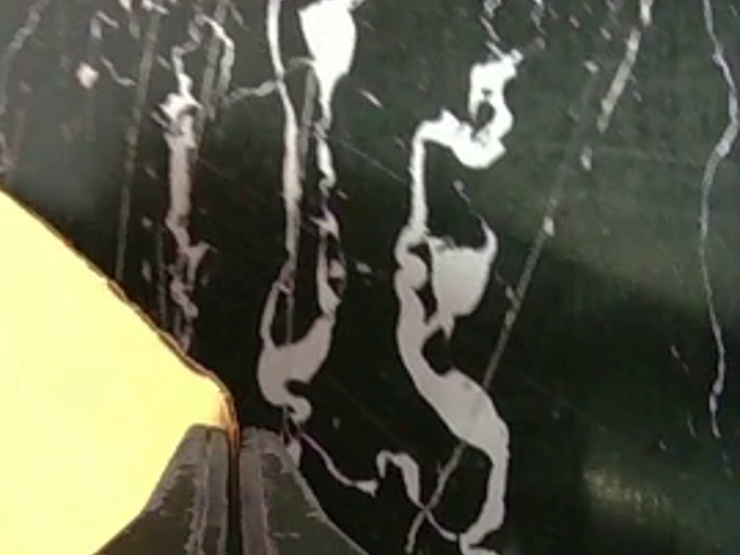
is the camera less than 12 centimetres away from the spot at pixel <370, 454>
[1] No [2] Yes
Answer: [1]
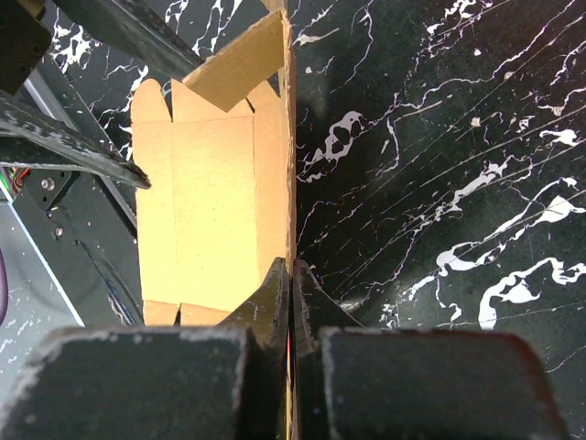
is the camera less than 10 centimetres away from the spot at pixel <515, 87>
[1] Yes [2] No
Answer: [2]
